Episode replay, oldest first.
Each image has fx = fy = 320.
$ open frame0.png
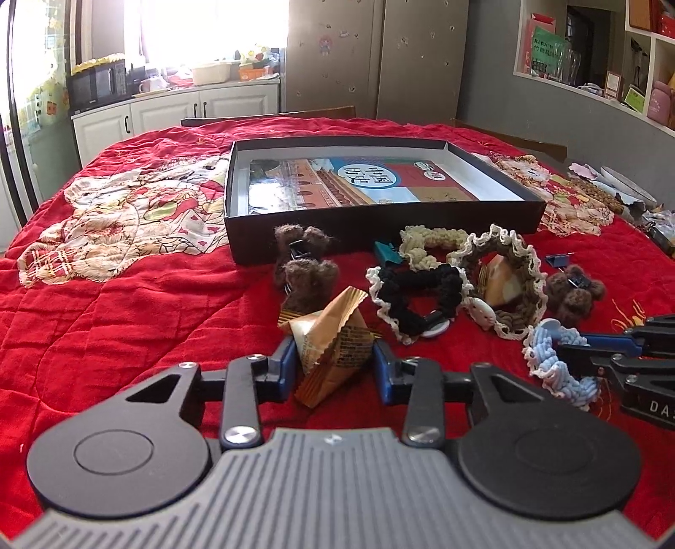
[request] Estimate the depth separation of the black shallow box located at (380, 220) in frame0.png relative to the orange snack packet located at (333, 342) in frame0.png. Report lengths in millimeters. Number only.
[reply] 106
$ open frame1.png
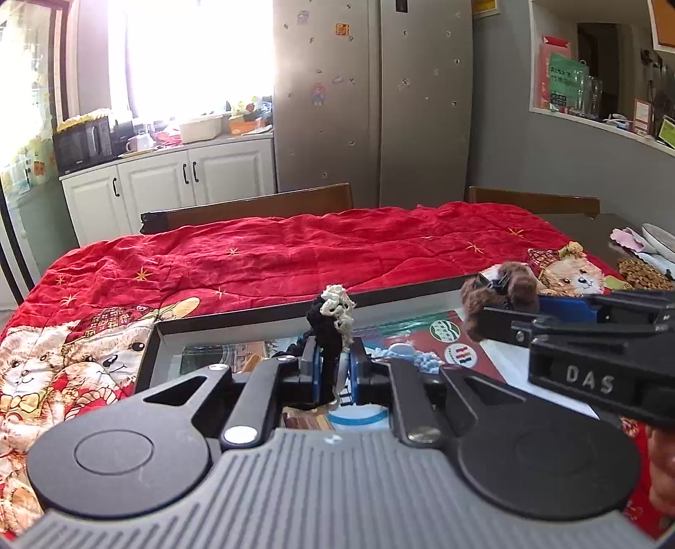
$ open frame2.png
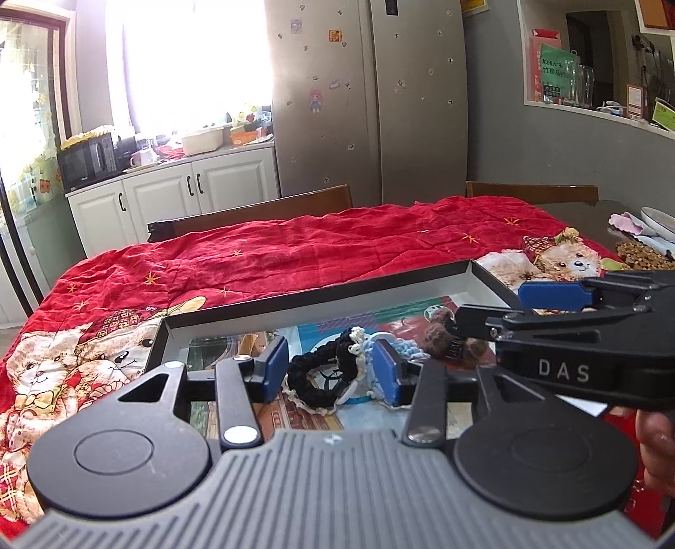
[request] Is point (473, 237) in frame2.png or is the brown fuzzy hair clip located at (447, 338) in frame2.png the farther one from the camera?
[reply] point (473, 237) in frame2.png
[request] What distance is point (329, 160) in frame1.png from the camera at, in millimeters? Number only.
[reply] 1285
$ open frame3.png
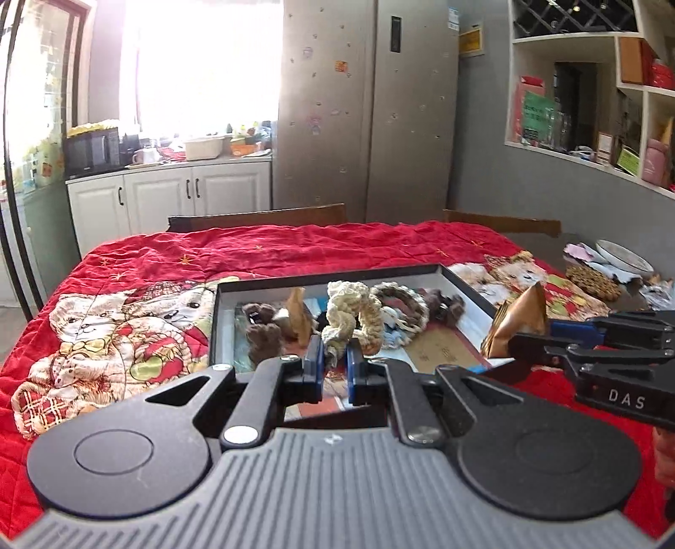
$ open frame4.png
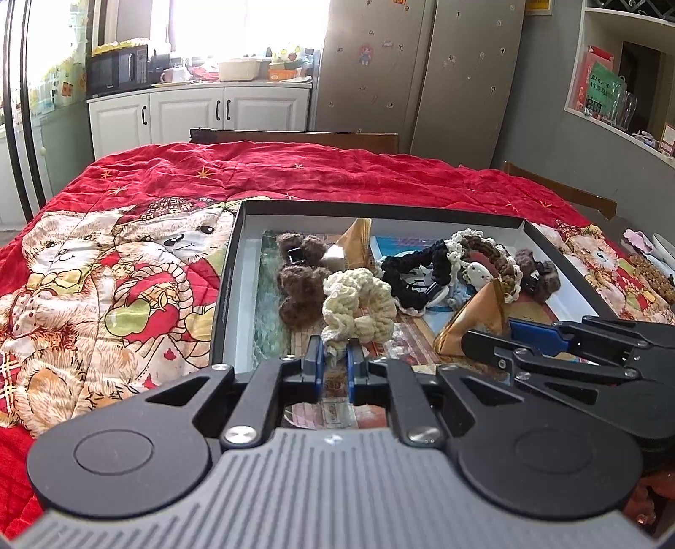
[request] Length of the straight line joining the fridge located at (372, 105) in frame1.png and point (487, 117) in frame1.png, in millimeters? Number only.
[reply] 574
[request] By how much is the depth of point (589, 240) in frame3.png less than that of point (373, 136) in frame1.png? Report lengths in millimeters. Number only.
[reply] 436
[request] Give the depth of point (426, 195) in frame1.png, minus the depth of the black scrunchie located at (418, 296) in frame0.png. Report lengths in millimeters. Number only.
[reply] 1223
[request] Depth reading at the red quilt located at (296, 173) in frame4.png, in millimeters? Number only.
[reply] 410
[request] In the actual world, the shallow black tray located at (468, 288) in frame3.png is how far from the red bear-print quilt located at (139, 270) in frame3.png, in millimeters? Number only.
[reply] 512
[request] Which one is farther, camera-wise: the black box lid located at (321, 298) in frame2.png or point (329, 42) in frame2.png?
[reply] point (329, 42) in frame2.png
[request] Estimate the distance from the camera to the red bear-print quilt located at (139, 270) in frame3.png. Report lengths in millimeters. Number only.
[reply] 456
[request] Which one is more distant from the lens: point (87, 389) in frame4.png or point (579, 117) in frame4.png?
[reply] point (579, 117) in frame4.png
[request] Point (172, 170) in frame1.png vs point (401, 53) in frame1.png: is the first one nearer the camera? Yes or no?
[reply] No.
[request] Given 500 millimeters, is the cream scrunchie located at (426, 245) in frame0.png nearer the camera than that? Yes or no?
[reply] Yes.
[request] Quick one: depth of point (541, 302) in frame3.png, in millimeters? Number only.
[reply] 175
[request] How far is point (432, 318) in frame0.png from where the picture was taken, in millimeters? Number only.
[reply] 183
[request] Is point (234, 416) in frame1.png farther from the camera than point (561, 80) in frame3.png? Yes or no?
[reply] No.
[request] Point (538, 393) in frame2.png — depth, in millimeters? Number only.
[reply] 68
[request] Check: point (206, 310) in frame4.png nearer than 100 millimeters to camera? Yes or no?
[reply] No.
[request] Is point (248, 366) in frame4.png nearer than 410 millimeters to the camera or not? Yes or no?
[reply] Yes.
